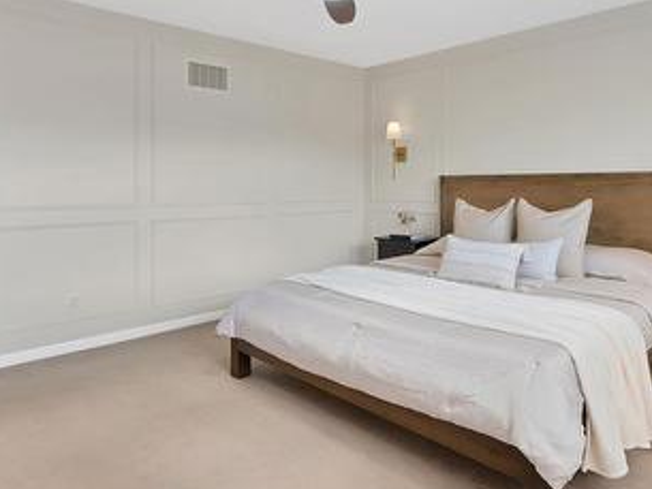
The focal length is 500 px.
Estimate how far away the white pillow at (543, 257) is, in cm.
340.0
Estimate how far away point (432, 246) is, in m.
4.38
